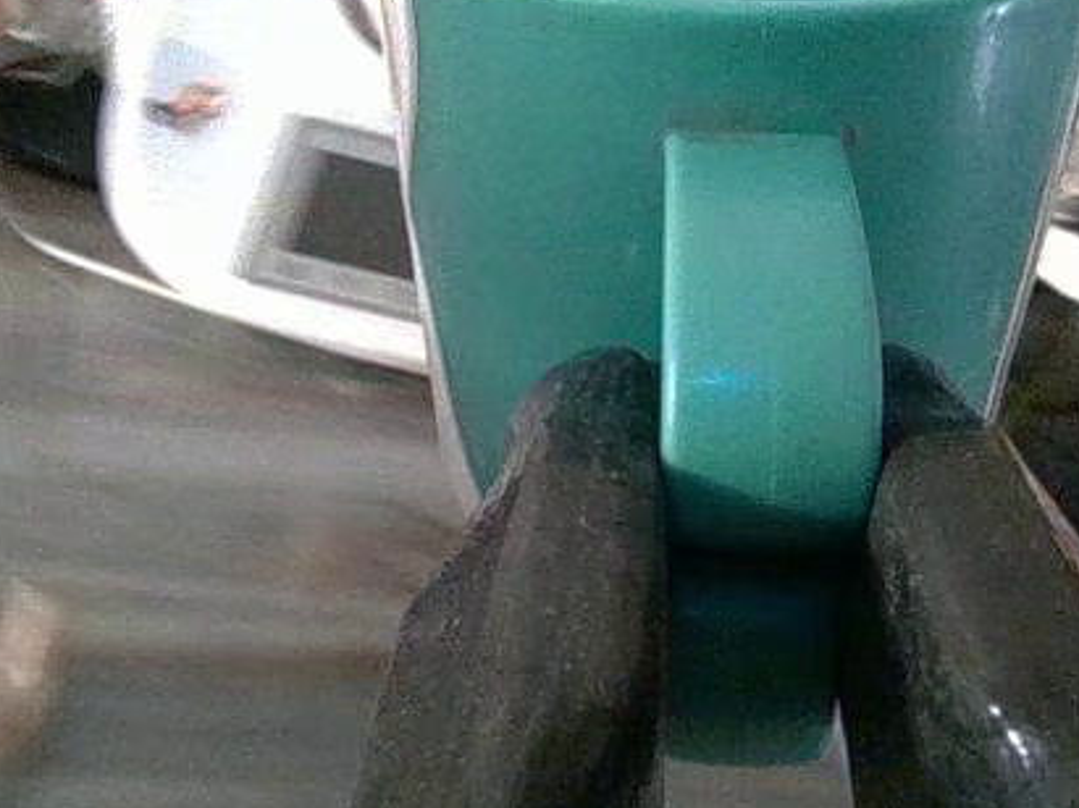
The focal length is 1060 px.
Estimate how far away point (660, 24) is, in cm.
8.4
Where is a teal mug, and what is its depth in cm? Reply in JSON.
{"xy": [739, 101], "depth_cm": 8.6}
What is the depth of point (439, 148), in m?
0.11
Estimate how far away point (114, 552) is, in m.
0.31
